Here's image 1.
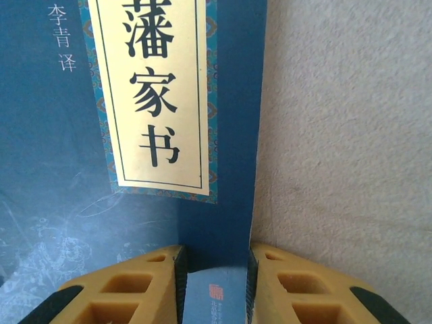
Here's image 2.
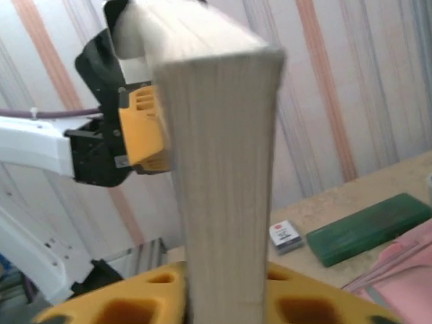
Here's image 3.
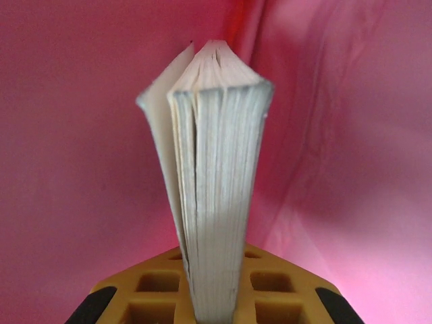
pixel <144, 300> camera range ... 2.3 inches
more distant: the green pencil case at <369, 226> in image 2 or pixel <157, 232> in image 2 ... pixel <157, 232> in image 2
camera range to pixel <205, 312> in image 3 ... 2.1 inches
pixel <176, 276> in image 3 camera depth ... 2.8 inches
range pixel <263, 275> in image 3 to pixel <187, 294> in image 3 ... 0.9 inches
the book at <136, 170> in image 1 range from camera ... 3.2 inches
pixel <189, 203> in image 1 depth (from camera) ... 3.2 inches
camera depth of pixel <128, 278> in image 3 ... 2.6 inches
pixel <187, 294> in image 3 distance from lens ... 2.4 inches
